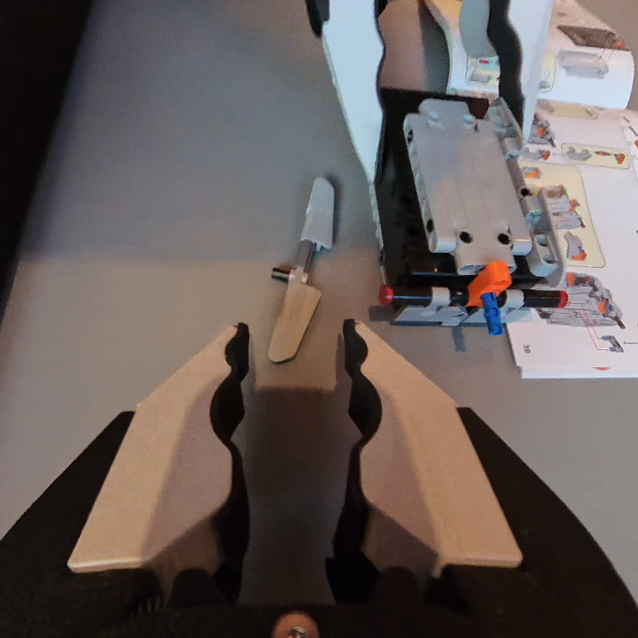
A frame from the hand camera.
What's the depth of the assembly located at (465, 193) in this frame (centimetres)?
I'd say 17.2 cm.
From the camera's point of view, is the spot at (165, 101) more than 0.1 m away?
Yes.
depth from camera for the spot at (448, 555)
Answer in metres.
Approximately 0.061 m.
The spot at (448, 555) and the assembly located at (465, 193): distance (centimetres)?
Somewhere around 14.6 cm.
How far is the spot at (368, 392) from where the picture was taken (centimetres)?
Around 10.0 cm.
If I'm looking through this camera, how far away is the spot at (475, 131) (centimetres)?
Roughly 19.0 cm from the viewpoint.
